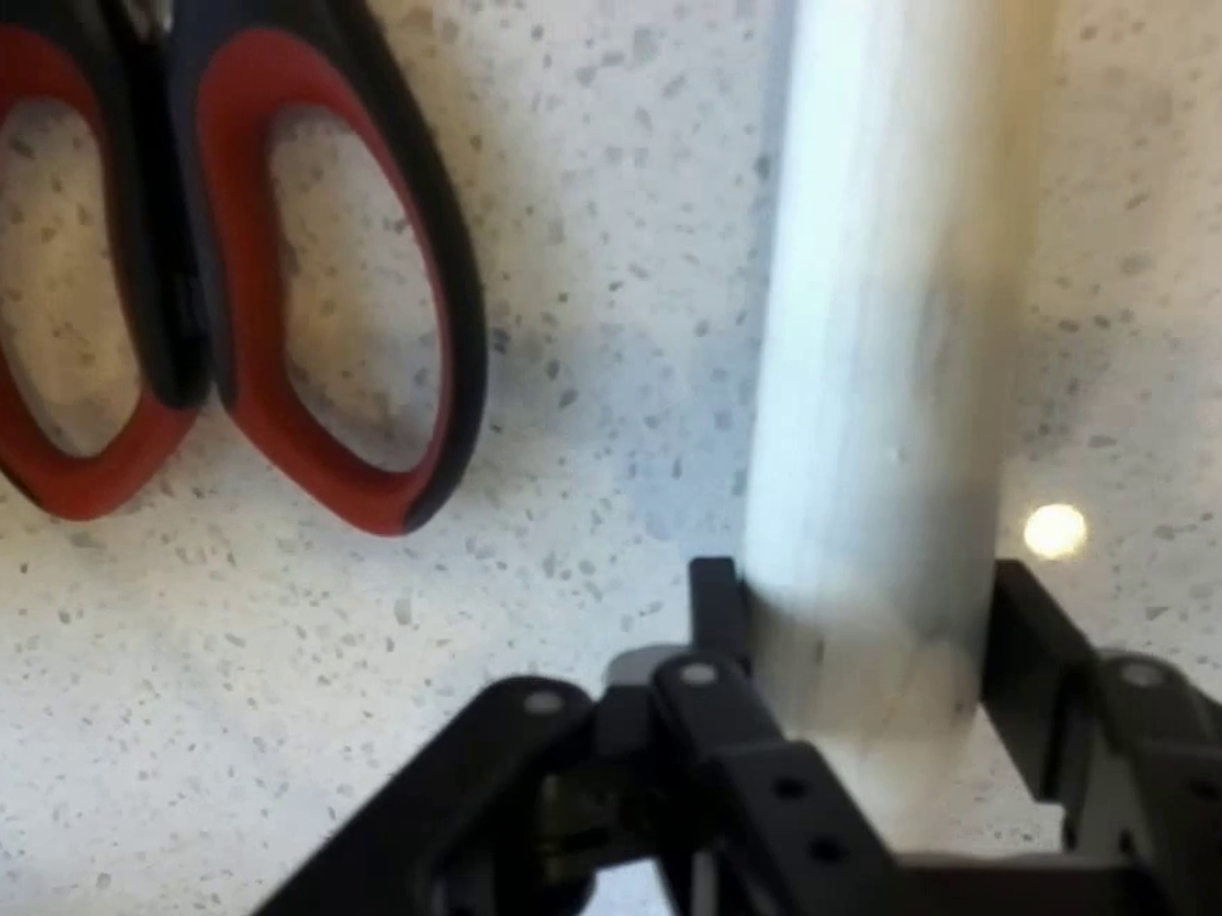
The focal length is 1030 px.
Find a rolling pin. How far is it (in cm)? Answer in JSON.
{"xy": [916, 72], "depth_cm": 12.4}
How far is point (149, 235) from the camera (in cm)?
15.8
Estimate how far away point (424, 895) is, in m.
0.09
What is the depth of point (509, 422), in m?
0.18
